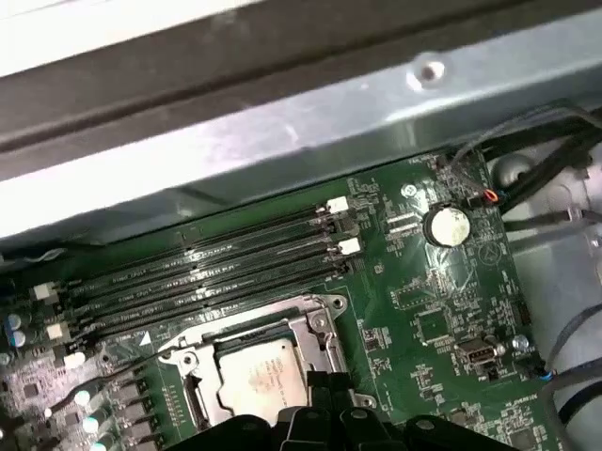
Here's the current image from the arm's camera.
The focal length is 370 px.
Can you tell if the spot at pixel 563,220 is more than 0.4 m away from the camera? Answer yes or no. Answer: No
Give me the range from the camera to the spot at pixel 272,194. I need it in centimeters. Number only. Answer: 19.3
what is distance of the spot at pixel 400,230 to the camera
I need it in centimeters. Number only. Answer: 19.6
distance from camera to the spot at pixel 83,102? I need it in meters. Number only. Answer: 0.045
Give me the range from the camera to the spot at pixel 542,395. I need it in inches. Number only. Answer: 7.3
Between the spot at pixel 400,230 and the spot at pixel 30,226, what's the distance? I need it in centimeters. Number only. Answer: 17.3
